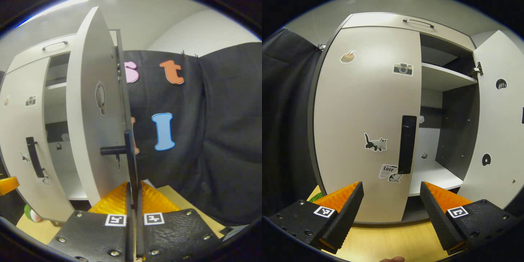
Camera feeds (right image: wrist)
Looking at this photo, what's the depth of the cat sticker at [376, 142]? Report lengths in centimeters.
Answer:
24.9
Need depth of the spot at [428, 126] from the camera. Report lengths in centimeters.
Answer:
57.3
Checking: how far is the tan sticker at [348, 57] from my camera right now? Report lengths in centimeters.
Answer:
20.2
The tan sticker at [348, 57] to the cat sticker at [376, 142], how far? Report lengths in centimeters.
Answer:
23.5
